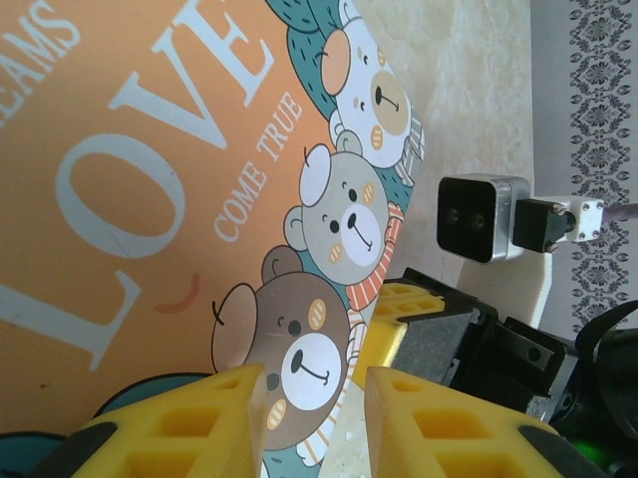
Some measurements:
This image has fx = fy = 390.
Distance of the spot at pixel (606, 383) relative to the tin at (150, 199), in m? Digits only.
0.229
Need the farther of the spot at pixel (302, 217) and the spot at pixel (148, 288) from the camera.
spot at pixel (302, 217)
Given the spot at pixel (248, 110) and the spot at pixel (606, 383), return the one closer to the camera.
spot at pixel (248, 110)
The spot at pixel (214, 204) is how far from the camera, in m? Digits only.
0.093
